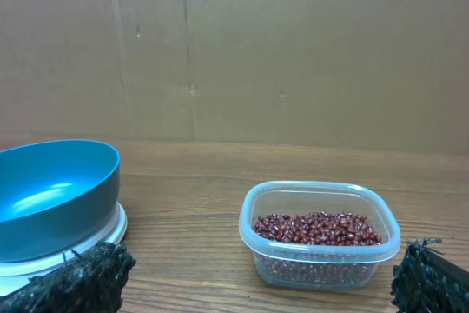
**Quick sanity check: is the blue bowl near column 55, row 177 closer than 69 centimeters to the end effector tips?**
Yes

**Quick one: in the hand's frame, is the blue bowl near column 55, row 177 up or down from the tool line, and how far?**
10.8 centimeters down

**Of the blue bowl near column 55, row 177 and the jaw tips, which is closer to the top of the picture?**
The blue bowl near column 55, row 177

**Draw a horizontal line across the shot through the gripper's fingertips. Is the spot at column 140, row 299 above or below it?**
Below

